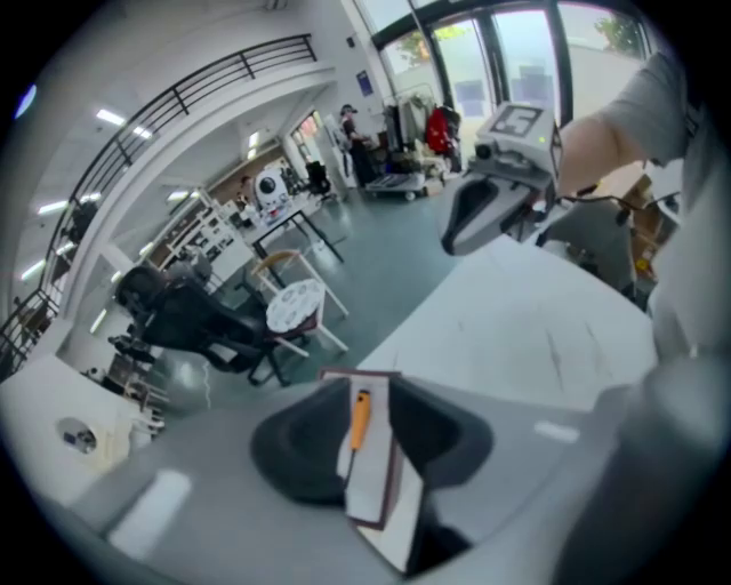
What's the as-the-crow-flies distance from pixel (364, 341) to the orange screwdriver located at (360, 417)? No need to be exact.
102 cm.

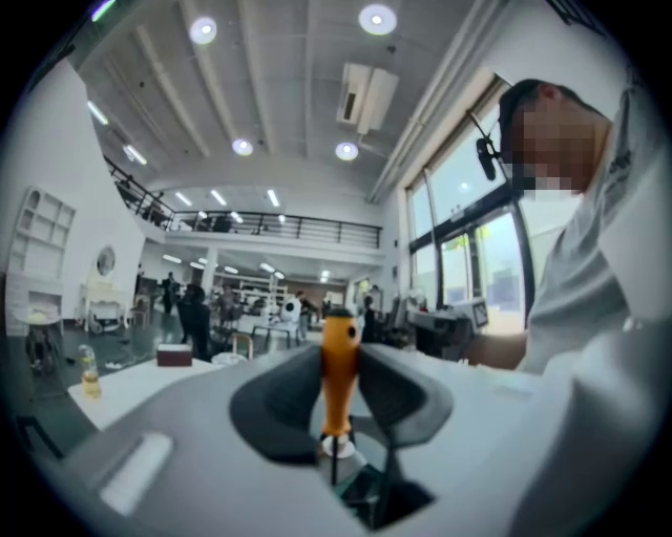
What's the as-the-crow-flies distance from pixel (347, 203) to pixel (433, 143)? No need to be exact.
311 cm.

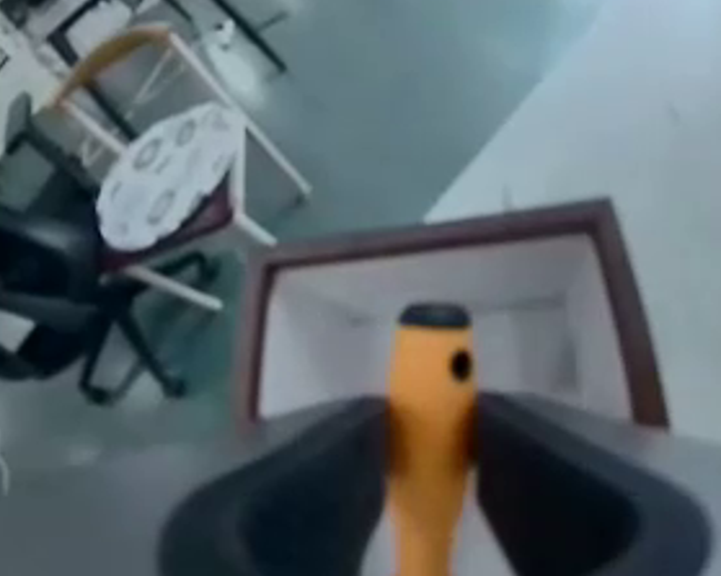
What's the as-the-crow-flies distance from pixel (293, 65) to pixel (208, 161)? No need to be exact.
101 cm.

